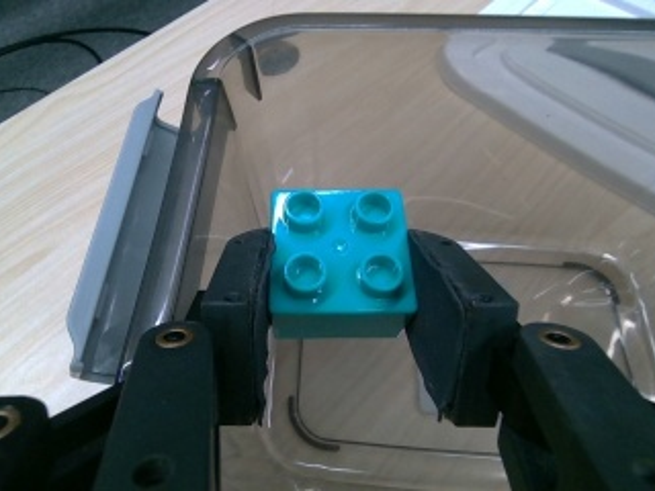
Pixel (183, 39) is how far from the teal brick near (340, 264)? Tell me briefly. -> 31.3 cm
How much further away from here is pixel (367, 344) than pixel (109, 252)? Tell me briefly. -> Estimated 11.7 cm.
Could you estimate how far the teal brick near (340, 264) is from the camera? Tell me briefly. -> It's roughly 10.2 cm from the lens.
Tell me how far into the scene pixel (355, 354) sits, measured from the camera. Tell me briefly. -> 22.8 cm.
how far pixel (355, 354) from pixel (367, 344)
Tell me briefly. -> Around 0.8 cm.
